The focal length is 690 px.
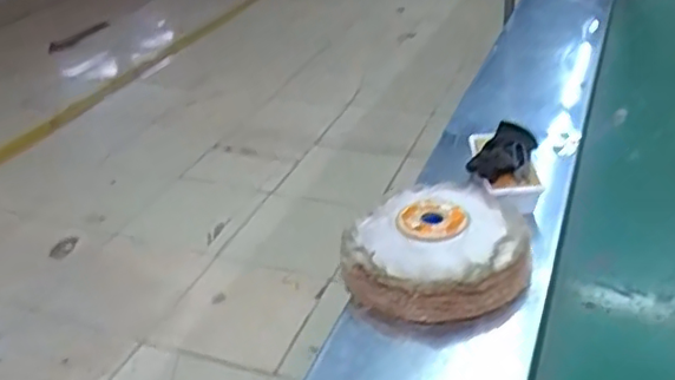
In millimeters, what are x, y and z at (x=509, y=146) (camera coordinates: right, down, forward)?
(255, -64, 1024)

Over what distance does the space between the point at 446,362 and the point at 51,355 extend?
143.2 centimetres

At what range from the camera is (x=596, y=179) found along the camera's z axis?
1045 millimetres

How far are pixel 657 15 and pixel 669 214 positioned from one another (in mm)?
856

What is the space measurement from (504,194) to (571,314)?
0.620 feet

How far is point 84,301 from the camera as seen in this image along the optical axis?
6.768ft

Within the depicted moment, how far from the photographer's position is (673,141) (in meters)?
1.176

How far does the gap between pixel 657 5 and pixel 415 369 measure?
130.2 centimetres

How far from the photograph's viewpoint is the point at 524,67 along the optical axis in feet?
4.618

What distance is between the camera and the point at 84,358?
1871 millimetres

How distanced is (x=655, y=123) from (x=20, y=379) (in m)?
1.611

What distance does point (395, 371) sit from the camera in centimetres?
75.6

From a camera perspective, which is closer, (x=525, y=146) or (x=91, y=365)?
(x=525, y=146)

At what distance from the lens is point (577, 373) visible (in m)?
0.760

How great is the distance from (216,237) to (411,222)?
4.895 ft

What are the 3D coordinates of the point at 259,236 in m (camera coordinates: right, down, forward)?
(-0.256, 0.152, 2.249)

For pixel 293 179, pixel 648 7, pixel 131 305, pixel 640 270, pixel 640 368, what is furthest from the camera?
pixel 293 179

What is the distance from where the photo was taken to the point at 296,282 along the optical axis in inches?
79.64

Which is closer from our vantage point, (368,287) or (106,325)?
(368,287)

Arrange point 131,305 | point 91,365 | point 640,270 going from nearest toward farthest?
point 640,270 → point 91,365 → point 131,305

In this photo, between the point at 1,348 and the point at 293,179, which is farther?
the point at 293,179

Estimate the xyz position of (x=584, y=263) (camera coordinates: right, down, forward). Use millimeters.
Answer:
(316, 94, 883)

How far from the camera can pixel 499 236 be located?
850mm
